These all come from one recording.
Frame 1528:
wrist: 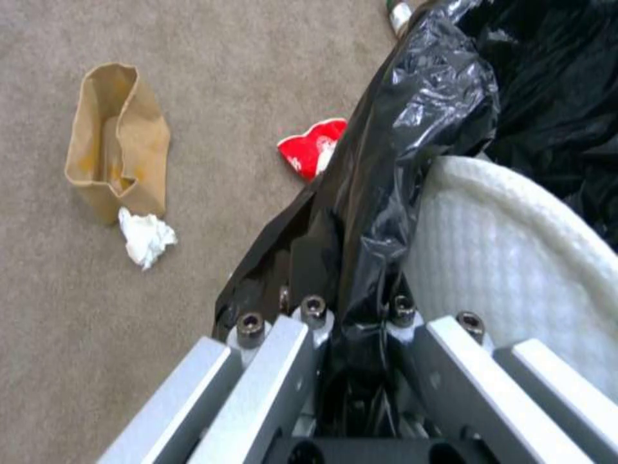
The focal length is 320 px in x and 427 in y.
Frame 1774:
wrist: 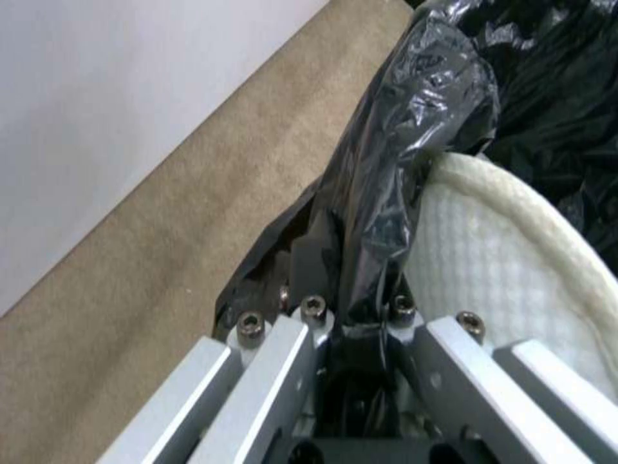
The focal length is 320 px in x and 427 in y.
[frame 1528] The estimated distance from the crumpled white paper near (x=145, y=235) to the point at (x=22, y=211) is 0.16 metres.
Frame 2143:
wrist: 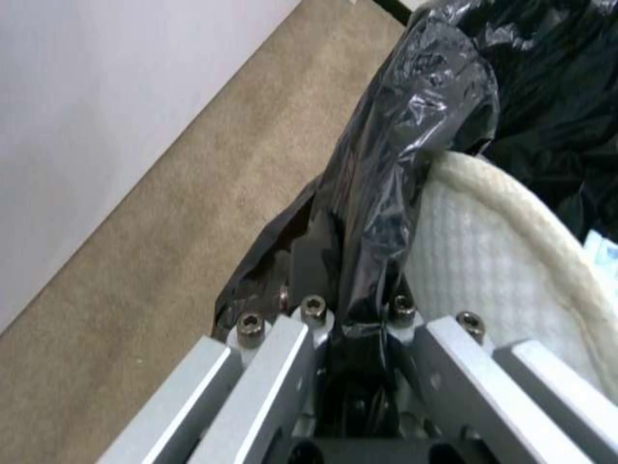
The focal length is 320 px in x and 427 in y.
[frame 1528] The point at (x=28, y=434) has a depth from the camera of 0.34 metres.
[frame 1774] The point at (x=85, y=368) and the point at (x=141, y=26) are 0.34 metres apart.
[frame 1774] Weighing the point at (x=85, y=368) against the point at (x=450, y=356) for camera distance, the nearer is the point at (x=450, y=356).
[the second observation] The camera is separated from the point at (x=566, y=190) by 0.17 metres.
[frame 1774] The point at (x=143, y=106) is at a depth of 0.44 metres.
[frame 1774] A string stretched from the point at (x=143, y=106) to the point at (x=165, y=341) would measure 0.26 metres.
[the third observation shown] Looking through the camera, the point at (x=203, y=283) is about 0.54 metres away.
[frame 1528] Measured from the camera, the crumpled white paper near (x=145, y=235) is 0.41 metres away.
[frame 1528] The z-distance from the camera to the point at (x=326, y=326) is 0.10 metres.
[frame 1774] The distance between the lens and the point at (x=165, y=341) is 0.47 metres.
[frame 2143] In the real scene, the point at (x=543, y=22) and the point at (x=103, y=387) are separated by 0.54 metres, point to point.
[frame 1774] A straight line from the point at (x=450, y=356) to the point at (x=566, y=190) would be 0.15 metres long.
